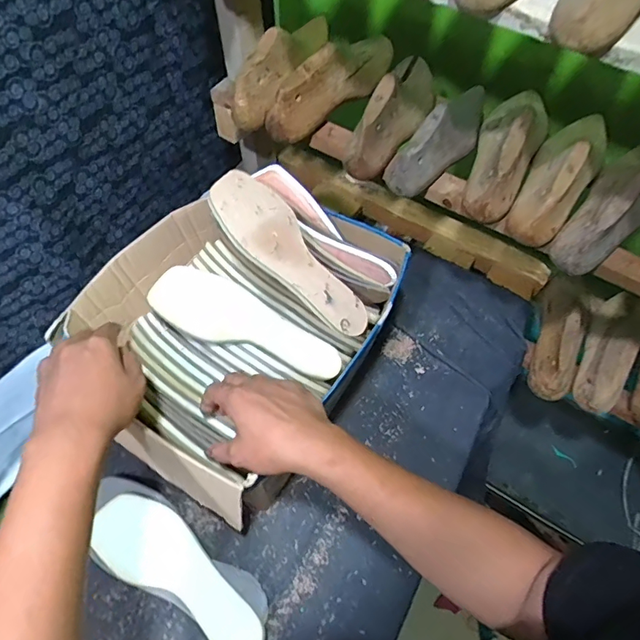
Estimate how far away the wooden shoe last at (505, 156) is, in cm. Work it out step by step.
Endpoints: (534, 91), (470, 218)
Actual size ≈ 17.4 cm
Apparent size = √((534 - 470)² + (218 - 91)²) = 142 px
Focal length ≈ 460 px
Depth = focal length × actual size / apparent size = 460 × 17.4 / 142 = 56.4 cm
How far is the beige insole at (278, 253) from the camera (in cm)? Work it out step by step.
Endpoints: (220, 179), (359, 336)
Actual size ≈ 24.3 cm
Apparent size = √((359 - 220)² + (336 - 179)²) = 210 px
Depth = focal length × actual size / apparent size = 460 × 24.3 / 210 = 53.2 cm
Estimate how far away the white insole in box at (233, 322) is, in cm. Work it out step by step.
Endpoints: (149, 289), (341, 361)
Actual size ≈ 25.2 cm
Apparent size = √((341 - 149)² + (361 - 289)²) = 205 px
Depth = focal length × actual size / apparent size = 460 × 25.2 / 205 = 56.5 cm
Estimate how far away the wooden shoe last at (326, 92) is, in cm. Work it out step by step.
Endpoints: (265, 127), (389, 40)
Actual size ≈ 20.5 cm
Apparent size = √((389 - 265)² + (127 - 40)²) = 151 px
Depth = focal length × actual size / apparent size = 460 × 20.5 / 151 = 62.5 cm
